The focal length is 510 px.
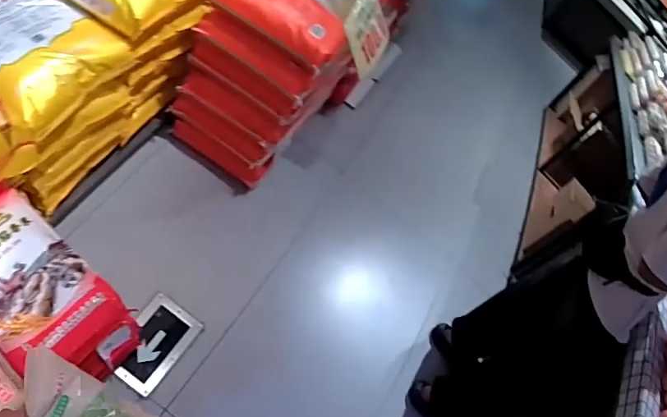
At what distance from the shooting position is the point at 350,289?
5.942 feet

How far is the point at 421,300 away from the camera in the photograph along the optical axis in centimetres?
190.5

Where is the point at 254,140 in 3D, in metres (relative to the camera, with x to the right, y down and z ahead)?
(-0.246, -0.217, 1.585)

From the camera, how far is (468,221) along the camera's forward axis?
2.208 m

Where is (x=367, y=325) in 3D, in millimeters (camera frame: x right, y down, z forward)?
(128, 401, 1743)

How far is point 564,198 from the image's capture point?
2199mm

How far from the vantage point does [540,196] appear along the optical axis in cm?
237.1

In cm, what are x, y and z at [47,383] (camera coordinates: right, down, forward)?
(-41.3, 26.0, 62.5)

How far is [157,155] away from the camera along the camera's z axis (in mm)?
1689

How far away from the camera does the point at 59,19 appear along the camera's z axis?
3.668 ft

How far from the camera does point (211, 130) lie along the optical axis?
1.640 meters

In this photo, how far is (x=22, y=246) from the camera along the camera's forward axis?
3.052ft
